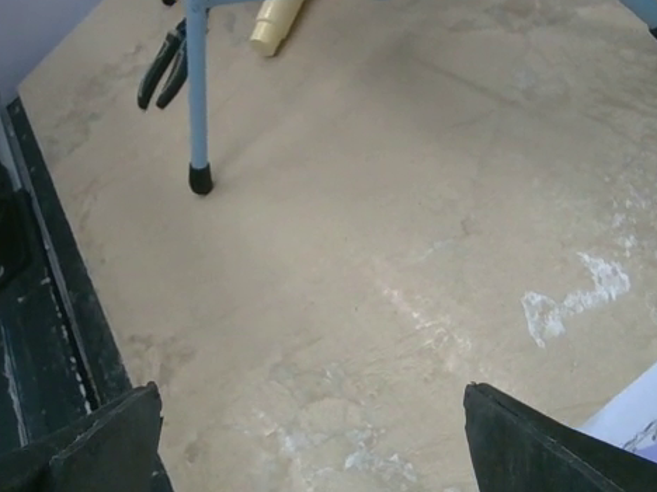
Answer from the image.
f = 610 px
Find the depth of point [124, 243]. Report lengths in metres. 0.549m, roughly.
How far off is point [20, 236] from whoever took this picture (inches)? Approximately 24.8in.
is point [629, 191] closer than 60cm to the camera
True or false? True.
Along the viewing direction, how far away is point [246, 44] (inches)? Its depth is about 23.7in.
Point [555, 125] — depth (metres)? Looks like 0.386m.
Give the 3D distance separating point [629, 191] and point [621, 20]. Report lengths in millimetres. About 132mm.
